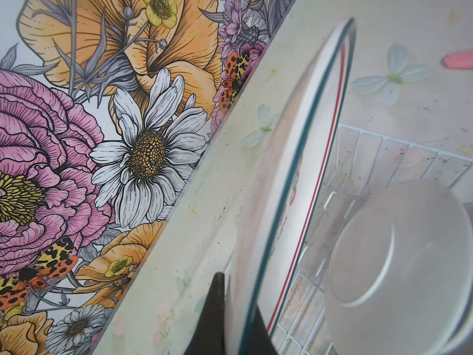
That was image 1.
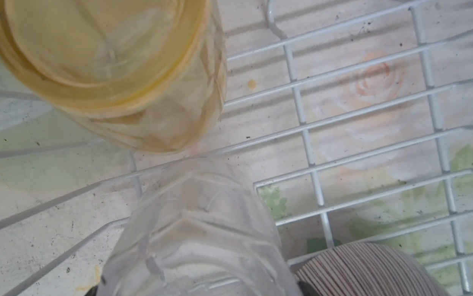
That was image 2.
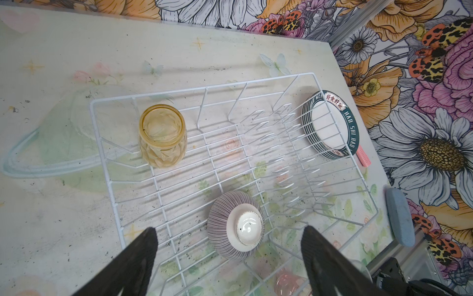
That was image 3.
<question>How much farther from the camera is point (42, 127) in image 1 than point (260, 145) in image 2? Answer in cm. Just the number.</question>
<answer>9.5</answer>
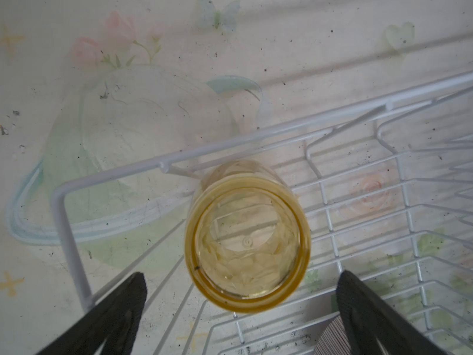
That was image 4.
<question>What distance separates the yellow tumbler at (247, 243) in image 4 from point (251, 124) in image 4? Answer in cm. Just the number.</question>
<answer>11.7</answer>
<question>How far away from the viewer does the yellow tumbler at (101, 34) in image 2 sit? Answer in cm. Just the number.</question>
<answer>6.5</answer>
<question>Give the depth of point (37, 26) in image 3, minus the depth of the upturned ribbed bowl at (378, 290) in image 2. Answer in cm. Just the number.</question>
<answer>17.2</answer>
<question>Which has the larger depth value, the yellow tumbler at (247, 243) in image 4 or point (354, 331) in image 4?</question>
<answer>yellow tumbler at (247, 243) in image 4</answer>
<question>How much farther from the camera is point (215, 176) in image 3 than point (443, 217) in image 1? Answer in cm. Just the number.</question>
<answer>19.1</answer>
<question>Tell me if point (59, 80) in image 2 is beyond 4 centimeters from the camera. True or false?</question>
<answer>true</answer>
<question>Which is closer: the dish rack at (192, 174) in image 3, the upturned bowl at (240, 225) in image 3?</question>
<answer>upturned bowl</answer>
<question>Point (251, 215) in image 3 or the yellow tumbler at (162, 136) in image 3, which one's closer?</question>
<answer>yellow tumbler at (162, 136) in image 3</answer>
